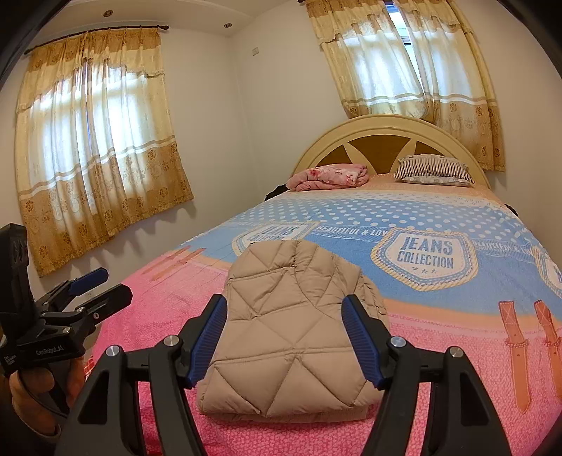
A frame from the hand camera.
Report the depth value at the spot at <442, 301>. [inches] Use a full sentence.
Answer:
Seen from the camera, the spot at <442, 301> lies at a depth of 13.1 in.
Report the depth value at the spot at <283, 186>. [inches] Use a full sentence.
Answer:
Seen from the camera, the spot at <283, 186> lies at a depth of 88.0 in.
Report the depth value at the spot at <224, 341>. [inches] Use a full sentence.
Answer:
Seen from the camera, the spot at <224, 341> lies at a depth of 9.8 in.
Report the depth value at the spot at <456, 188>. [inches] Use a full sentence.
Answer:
Seen from the camera, the spot at <456, 188> lies at a depth of 40.9 in.
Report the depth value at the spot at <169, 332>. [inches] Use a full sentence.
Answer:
Seen from the camera, the spot at <169, 332> lies at a depth of 16.5 in.
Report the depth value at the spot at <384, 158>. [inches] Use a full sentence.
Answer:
Seen from the camera, the spot at <384, 158> lies at a depth of 63.6 in.
